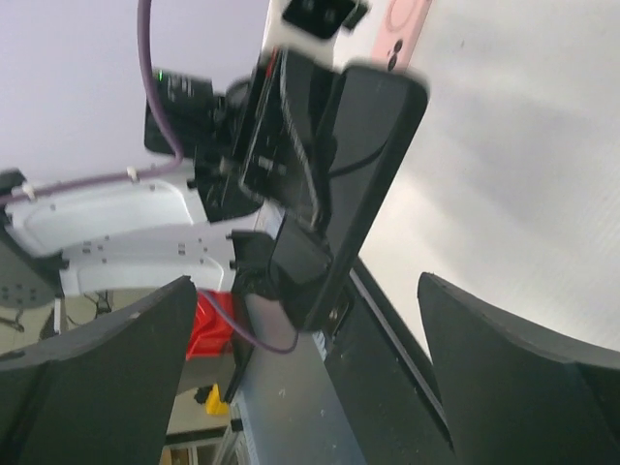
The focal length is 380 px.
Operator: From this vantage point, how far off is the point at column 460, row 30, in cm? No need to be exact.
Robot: 38 cm
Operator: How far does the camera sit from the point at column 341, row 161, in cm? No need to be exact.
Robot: 21 cm
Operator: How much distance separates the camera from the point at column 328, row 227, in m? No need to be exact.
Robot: 0.21 m
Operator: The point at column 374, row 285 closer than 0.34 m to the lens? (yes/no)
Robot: no
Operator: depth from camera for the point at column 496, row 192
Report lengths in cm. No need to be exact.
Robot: 33 cm
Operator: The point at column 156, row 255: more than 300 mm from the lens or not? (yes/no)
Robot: yes
